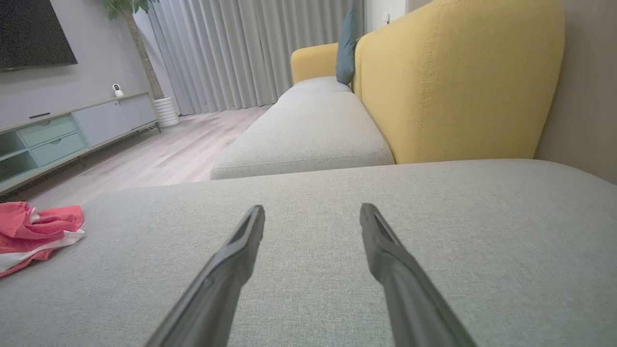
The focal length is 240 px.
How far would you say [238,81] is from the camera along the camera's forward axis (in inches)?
143.88

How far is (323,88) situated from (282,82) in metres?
2.103

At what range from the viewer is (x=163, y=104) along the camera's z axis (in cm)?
313.1

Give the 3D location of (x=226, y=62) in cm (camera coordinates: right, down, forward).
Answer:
(-123.6, -197.1, 353.7)

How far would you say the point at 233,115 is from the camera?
3.341 metres

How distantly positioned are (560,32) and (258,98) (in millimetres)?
3785

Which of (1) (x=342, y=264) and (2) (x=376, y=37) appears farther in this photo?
(2) (x=376, y=37)

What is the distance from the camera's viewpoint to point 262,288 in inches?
9.79

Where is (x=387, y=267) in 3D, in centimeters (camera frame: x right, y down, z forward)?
(2.6, 2.5, 7.9)

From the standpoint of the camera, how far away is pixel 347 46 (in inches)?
65.47

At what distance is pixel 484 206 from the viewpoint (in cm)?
31.4

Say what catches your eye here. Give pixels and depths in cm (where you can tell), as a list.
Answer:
- low cabinet (72, 125): 193.8 cm
- garment (33, 231)

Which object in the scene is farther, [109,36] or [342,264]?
[109,36]

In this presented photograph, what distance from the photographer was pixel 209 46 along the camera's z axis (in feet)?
11.296

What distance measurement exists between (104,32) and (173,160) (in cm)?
212.4

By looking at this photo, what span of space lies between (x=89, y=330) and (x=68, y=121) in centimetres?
256.0

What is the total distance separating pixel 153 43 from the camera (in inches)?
134.24

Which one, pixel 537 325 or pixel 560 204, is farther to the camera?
pixel 560 204
